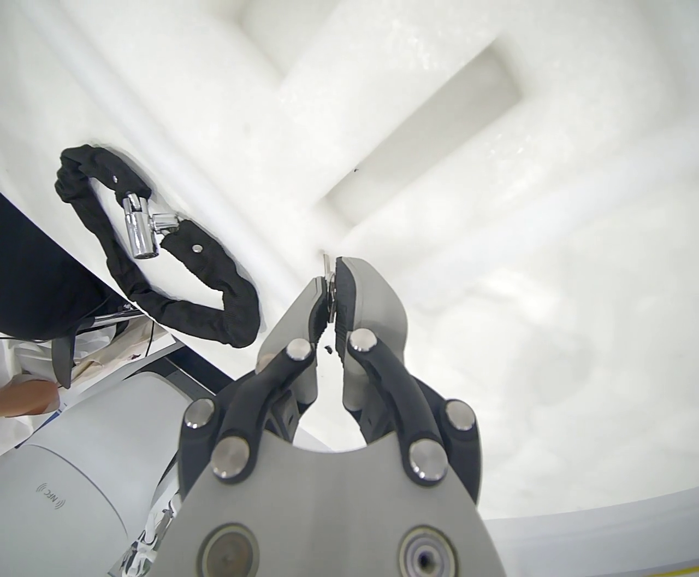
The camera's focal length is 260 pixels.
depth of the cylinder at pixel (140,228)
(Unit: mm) About 206 mm.
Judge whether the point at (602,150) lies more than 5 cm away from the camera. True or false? True.
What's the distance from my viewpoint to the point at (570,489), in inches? About 9.1 in.
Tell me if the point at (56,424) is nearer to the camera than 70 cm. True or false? True.
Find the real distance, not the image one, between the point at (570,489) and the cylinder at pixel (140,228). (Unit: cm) About 46.6 cm.
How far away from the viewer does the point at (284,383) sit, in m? About 0.077 m.
